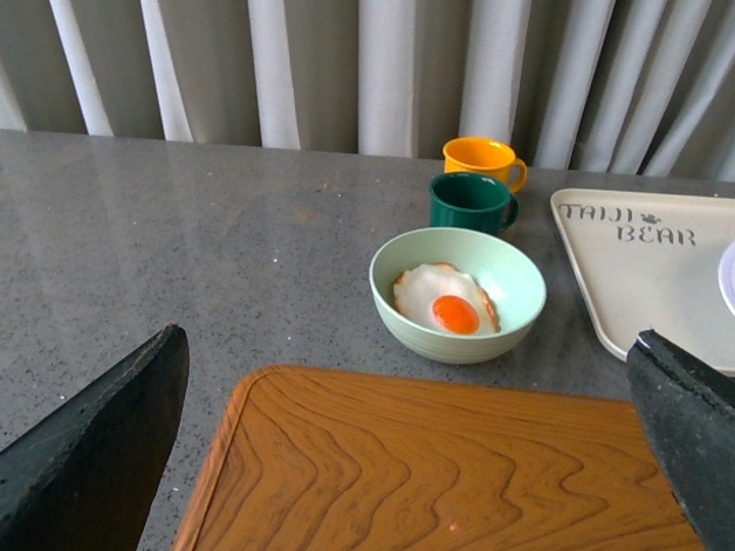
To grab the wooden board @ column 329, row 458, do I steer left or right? Left.
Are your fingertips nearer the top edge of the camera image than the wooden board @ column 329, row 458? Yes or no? Yes.
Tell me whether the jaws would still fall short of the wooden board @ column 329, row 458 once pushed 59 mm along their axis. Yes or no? Yes.
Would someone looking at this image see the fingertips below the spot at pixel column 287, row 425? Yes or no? No.
